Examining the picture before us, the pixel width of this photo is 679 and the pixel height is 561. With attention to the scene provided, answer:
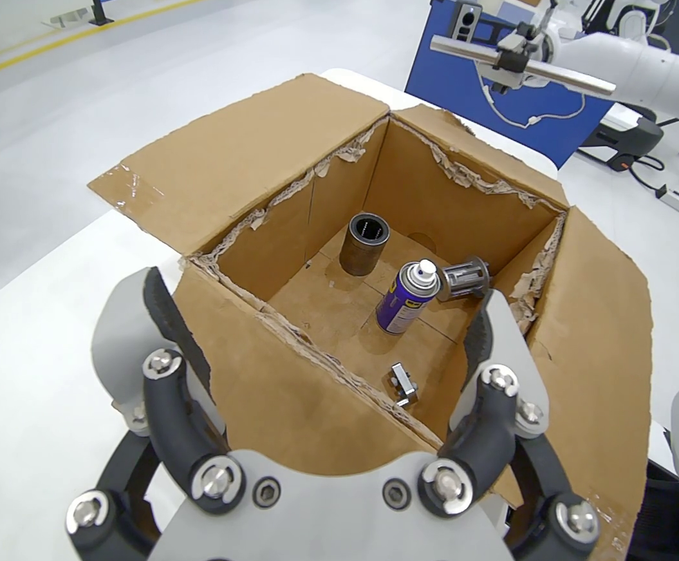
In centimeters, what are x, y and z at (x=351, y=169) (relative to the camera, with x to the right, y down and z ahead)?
(1.4, -13.1, 36.1)

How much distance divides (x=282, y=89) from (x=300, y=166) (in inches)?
5.40

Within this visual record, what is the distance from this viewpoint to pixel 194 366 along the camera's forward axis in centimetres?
9.1

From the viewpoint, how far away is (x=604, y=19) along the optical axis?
5.380 feet

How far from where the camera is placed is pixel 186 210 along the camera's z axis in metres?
0.225

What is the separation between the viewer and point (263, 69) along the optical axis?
209.1 cm

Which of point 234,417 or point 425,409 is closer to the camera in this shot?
point 234,417

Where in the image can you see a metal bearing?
(462,277)

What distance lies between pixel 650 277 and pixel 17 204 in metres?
3.064

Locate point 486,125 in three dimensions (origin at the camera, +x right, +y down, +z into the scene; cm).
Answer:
(52.1, -54.6, 107.8)

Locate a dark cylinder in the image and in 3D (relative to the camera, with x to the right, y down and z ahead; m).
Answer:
(364,242), at (0.029, -0.044, 0.359)

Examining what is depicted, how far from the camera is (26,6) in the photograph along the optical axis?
168.5cm

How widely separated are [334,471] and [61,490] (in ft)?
0.844

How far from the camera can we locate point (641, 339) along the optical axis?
0.859ft

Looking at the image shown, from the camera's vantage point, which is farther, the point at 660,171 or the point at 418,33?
the point at 418,33

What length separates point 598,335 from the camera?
24.4 centimetres

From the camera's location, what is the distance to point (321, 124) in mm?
318

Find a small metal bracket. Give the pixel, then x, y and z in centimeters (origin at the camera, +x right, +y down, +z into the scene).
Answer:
[405, 384], at (7.0, 11.0, 32.7)

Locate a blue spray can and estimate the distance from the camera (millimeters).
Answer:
(405, 299), 319 millimeters

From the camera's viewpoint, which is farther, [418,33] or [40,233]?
[418,33]

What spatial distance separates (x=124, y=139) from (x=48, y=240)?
671mm
